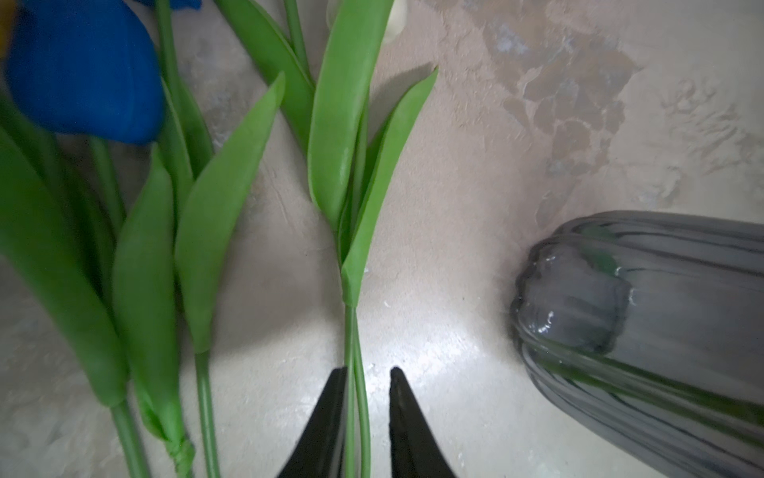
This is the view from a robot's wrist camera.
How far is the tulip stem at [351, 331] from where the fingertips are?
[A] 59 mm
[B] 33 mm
[B] 33 mm
